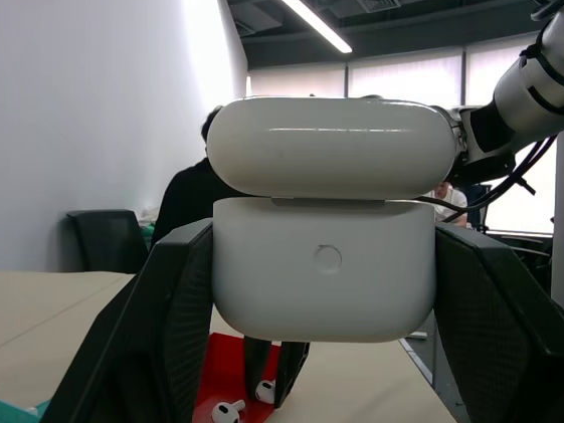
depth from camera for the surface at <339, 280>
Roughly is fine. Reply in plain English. The estimated depth of the surface at <339, 280> from the camera is 8 cm.
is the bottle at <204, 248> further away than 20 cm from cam I don't see any bottle in this image.
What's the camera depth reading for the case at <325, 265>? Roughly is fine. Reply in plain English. Seen from the camera, the case at <325, 265> lies at a depth of 8 cm.
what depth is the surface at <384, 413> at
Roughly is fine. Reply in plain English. The surface at <384, 413> appears at a camera distance of 31 cm.
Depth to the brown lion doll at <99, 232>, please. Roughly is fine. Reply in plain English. No brown lion doll in view, so I can't say.
